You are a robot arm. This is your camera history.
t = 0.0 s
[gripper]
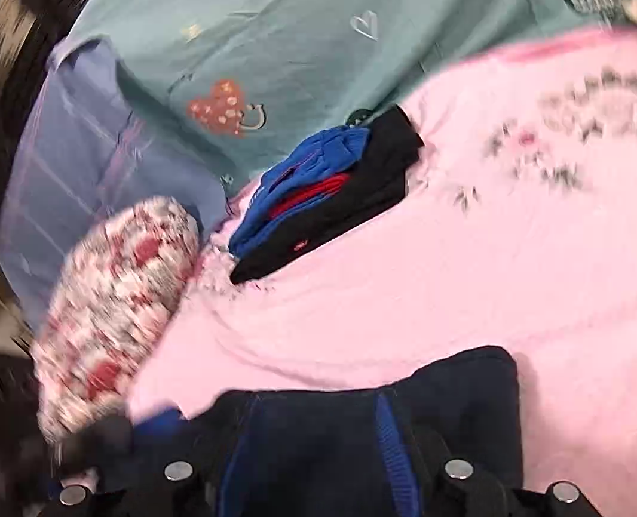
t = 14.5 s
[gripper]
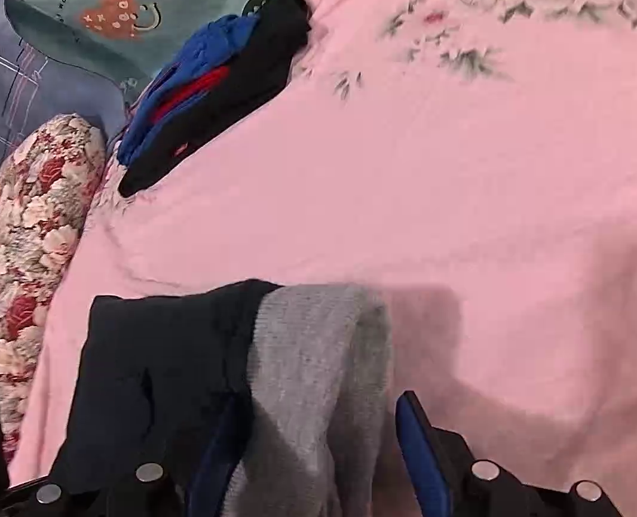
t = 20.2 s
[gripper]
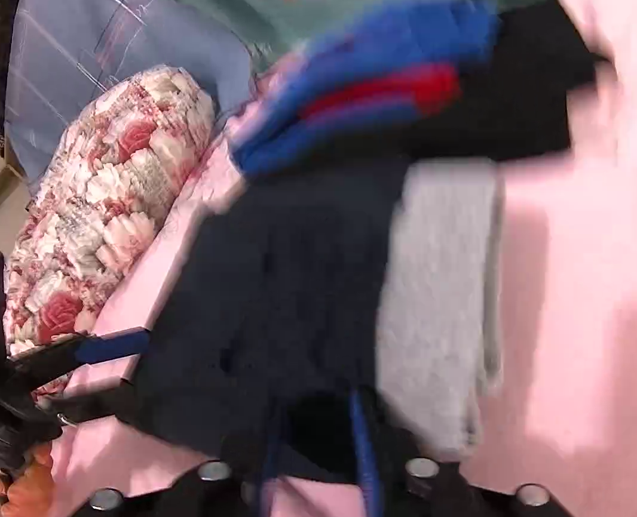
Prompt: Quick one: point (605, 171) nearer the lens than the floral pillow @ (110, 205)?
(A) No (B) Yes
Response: B

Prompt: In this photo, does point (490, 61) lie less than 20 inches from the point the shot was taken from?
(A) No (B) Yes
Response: B

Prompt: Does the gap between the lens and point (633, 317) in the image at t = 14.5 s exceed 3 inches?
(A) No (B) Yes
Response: B

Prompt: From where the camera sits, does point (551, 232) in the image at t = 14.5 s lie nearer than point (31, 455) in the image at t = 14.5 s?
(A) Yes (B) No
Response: A

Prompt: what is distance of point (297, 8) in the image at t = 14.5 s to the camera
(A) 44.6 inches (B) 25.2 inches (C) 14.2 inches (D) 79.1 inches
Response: C

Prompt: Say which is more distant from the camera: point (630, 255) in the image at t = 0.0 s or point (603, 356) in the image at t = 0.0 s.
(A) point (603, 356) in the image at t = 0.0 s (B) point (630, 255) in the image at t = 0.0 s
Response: B

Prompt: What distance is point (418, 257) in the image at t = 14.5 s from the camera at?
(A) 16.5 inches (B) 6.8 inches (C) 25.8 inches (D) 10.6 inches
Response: B

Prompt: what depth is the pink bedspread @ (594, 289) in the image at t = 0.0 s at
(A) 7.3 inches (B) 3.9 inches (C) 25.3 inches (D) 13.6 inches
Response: A

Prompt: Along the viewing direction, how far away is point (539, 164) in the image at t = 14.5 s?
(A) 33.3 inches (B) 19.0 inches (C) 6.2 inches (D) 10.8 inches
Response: C

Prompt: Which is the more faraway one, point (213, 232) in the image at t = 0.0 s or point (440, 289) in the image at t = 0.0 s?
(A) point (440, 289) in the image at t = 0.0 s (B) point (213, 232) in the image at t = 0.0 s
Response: B

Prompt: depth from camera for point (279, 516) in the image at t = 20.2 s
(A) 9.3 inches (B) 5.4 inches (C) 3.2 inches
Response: B

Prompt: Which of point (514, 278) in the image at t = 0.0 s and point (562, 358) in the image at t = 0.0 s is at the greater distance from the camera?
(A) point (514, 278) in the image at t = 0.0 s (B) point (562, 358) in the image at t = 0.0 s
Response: A

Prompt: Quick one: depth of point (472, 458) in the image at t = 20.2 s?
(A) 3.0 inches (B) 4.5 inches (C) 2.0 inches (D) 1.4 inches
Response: B

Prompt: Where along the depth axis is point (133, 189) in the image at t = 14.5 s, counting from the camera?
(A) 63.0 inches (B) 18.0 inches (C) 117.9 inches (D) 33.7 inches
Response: B

